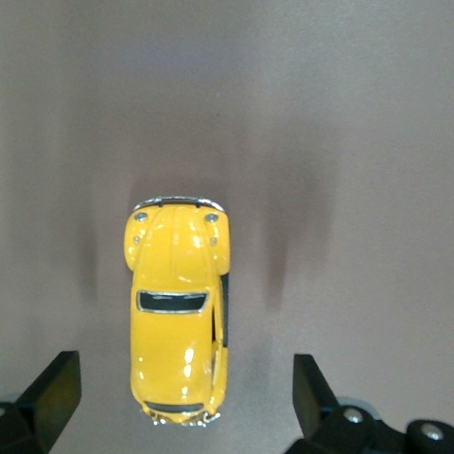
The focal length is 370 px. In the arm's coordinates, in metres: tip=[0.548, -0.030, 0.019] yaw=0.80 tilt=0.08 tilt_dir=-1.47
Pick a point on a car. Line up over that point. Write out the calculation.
Car: pixel (177, 317)
Where the gripper would land: (190, 361)
Offset right in the picture ≈ -0.002 m
Offset up in the picture ≈ 0.027 m
Picture right, in the arm's axes = (cos(yaw), sin(yaw)) = (cos(0.80), sin(0.80)) = (0.697, 0.717)
Picture up, in the arm's axes = (-sin(yaw), cos(yaw)) = (-0.717, 0.697)
Move = offset right * picture right + offset up * picture up = -0.002 * (0.697, 0.717) + 0.027 * (-0.717, 0.697) = (-0.021, 0.017) m
New position = tip + move = (0.548, -0.030) + (-0.021, 0.017) = (0.527, -0.013) m
Distance to move = sqrt((-0.021)^2 + 0.017^2) = 0.027 m
Already lined up (within 0.02 m)? 0.027 >= 0.02, so no
